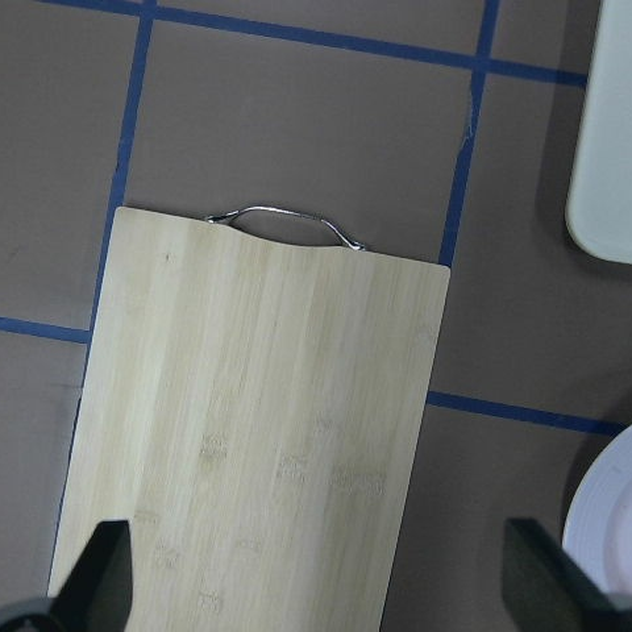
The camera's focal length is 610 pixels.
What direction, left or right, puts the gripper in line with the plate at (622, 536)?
right
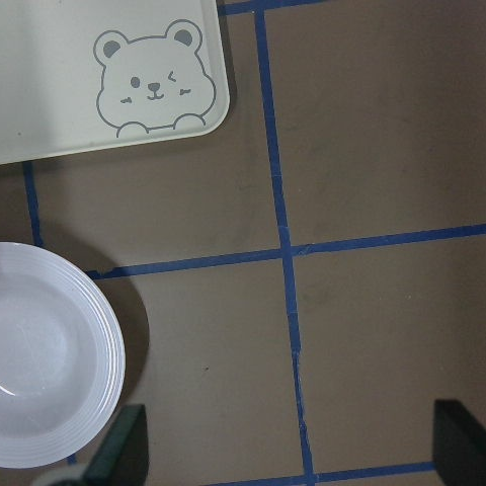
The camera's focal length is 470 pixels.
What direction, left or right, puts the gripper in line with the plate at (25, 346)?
left
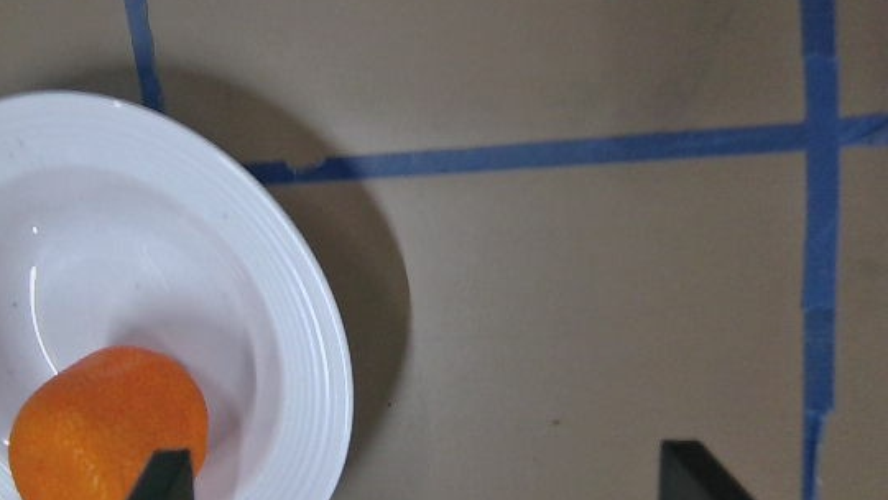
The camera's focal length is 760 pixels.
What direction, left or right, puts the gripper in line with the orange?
left
